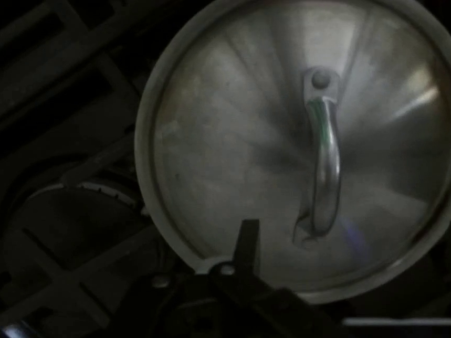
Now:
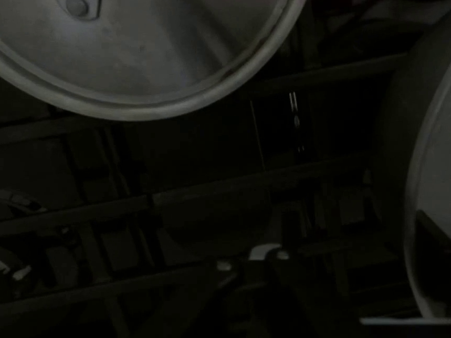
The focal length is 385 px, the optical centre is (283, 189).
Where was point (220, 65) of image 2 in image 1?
[409, 231]
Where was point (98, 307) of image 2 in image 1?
out of view
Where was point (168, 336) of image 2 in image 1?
on the gripper
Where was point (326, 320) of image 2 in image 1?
on the gripper
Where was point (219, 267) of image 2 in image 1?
on the gripper
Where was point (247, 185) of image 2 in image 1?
[446, 303]
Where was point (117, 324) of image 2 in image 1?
out of view
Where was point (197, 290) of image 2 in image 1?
on the gripper
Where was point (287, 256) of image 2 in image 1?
on the gripper
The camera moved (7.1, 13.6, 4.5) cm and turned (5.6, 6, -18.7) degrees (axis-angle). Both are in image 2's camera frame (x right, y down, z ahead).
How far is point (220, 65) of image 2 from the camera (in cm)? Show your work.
Match in image 1: (409, 231)
Lens distortion: small
Corrected for the turn = (409, 231) rotated by (-5.6, -6, 18.7) degrees = (343, 299)
Parallax in y = 299 - 65 = 234 px
Pixels from centre = 299 - 189 = 110 px
Depth = (focal length · move down - pixels from centre · move ahead) / parallax = (385 · 13.6 - 110 · 4.5) / 234 = (5236 - 495) / 234 = 4741 / 234 = 20.3 cm
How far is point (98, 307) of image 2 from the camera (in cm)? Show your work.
Match in image 1: out of view, so can't triangulate
Estimated depth ≈ 26.5 cm
